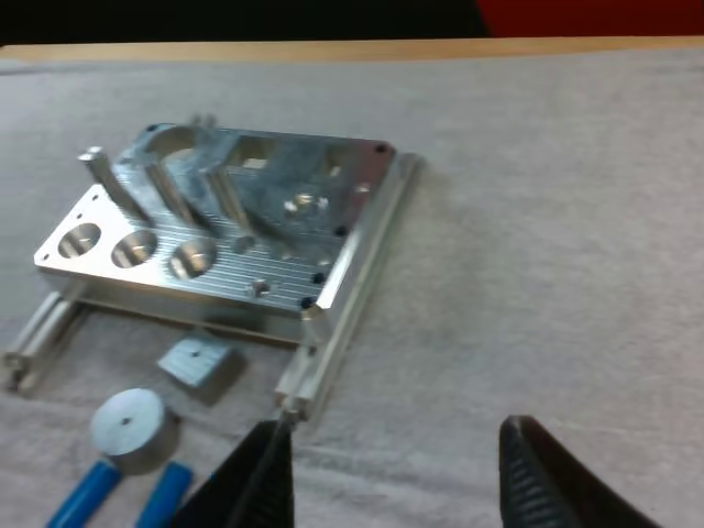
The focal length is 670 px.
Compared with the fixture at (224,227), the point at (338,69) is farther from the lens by 0.229 meters.
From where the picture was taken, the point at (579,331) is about 0.459 meters away.
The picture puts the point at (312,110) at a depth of 0.694 meters.
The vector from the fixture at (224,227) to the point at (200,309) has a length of 0.068 meters.
